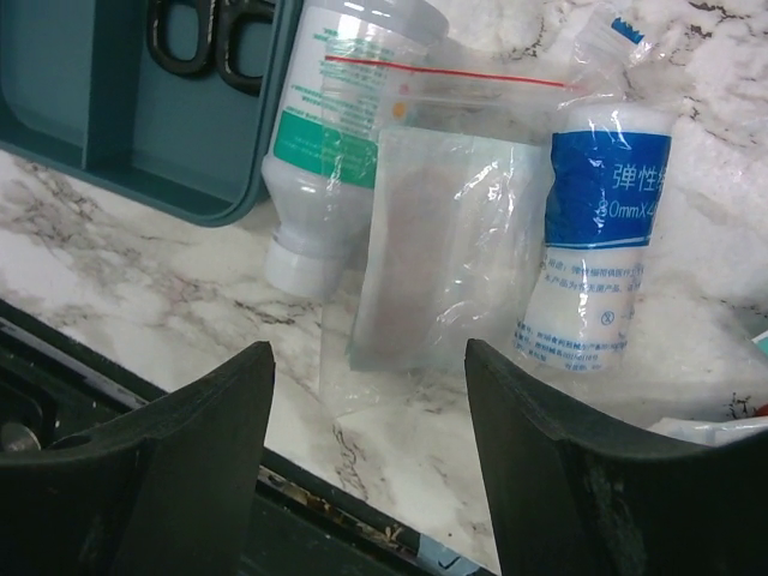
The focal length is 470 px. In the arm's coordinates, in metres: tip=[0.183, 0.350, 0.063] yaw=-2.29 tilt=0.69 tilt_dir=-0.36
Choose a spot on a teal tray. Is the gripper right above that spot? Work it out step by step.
Teal tray: pixel (91, 111)
Where the gripper would land: (389, 329)
Error right in the picture ≈ -0.121 m
Error up in the picture ≈ 0.082 m
Picture right, in the arm's axes = (cos(yaw), sin(yaw)) = (cos(-2.29), sin(-2.29)) = (-0.659, -0.752)
Picture up, in the arm's axes = (-sin(yaw), cos(yaw)) = (0.752, -0.659)
Move = error right × picture right + error up × picture up = -0.121 × (-0.659, -0.752) + 0.082 × (0.752, -0.659) = (0.141, 0.037) m
Target = tip + move = (0.183, 0.350) + (0.141, 0.037) = (0.324, 0.387) m
Distance to move = √(0.141² + 0.037²) = 0.146 m
Lined up (within 0.02 m)? 0.146 ≥ 0.02, so no
